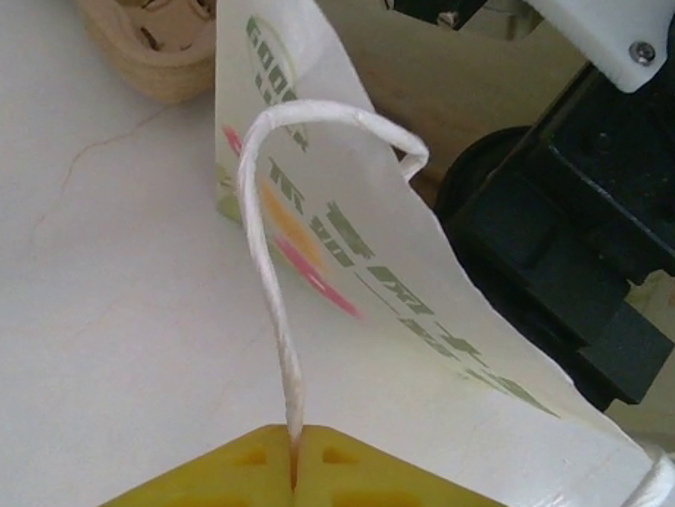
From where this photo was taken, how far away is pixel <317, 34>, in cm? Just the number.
12.7

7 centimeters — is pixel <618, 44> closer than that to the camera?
no

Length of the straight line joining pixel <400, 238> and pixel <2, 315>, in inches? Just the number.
11.1

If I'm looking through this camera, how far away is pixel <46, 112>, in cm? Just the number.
36.5

